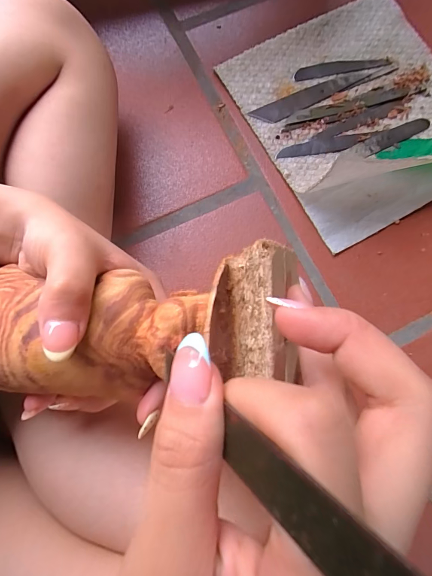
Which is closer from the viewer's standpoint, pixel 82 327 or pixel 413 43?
pixel 82 327

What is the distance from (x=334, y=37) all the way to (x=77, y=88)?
38.3 centimetres

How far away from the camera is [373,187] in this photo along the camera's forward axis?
41.3 centimetres

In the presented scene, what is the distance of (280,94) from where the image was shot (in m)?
0.442

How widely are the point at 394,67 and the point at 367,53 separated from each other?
1.70 inches

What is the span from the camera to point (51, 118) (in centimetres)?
29.2

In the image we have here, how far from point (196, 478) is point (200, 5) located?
0.620m

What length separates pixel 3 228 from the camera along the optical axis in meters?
0.195

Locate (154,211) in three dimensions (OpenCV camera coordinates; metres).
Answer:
(-0.078, -0.096, 0.406)

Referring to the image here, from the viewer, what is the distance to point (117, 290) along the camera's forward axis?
0.498 ft

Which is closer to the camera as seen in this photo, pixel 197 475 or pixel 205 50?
pixel 197 475

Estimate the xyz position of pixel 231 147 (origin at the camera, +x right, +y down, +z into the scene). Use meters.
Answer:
(0.020, -0.188, 0.429)

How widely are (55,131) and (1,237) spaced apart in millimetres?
147

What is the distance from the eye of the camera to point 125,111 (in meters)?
0.436

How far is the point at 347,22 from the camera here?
47.1 centimetres

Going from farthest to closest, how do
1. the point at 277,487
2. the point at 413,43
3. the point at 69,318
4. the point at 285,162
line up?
the point at 413,43 → the point at 285,162 → the point at 69,318 → the point at 277,487

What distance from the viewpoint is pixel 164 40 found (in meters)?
0.461

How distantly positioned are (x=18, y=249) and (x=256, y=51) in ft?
1.431

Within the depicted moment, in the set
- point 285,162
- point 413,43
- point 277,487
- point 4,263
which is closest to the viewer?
point 277,487

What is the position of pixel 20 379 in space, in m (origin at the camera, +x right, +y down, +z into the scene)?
(-0.091, 0.043, 0.149)

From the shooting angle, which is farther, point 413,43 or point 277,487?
point 413,43

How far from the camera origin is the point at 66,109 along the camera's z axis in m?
0.294

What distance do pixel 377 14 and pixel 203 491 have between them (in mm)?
647
